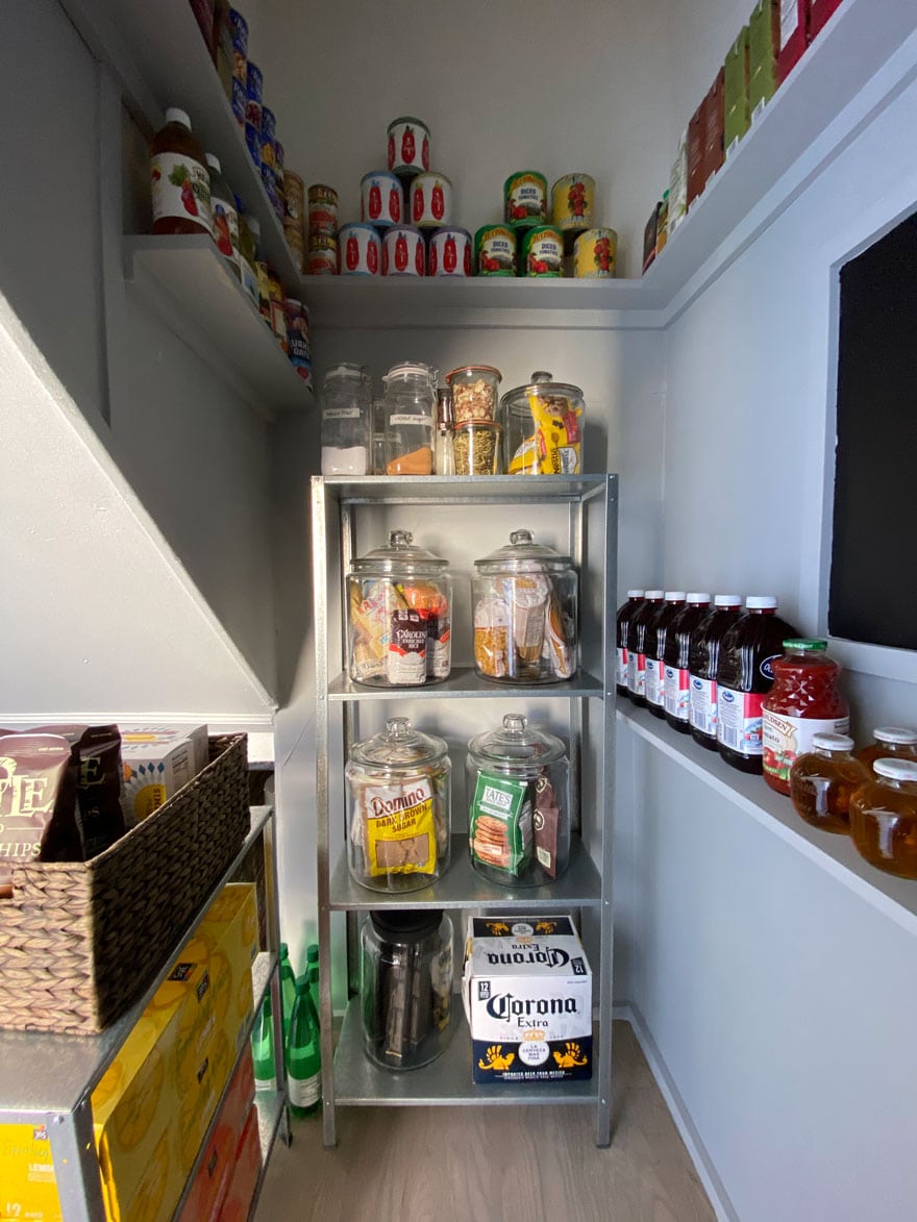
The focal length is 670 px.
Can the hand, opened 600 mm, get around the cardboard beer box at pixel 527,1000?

yes

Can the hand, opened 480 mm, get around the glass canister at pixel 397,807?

yes

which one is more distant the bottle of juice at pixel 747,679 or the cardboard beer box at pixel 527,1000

cardboard beer box

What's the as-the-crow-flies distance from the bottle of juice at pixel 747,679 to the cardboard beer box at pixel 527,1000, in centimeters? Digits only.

80.9

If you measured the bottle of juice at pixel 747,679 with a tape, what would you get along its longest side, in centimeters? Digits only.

25.1

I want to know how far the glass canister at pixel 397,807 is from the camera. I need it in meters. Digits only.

1.298

